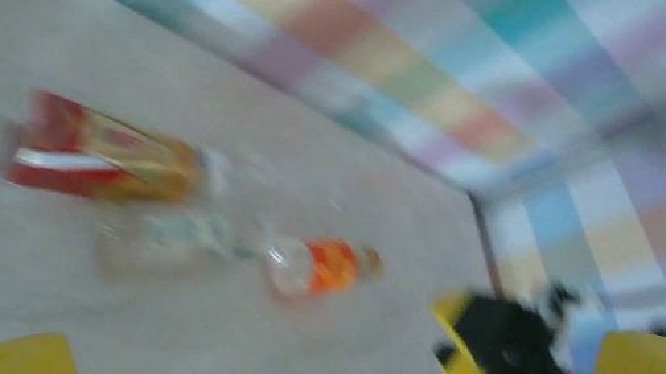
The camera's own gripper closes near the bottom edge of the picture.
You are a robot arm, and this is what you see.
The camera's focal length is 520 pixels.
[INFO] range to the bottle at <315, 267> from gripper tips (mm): 431
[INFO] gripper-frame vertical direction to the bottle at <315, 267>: down
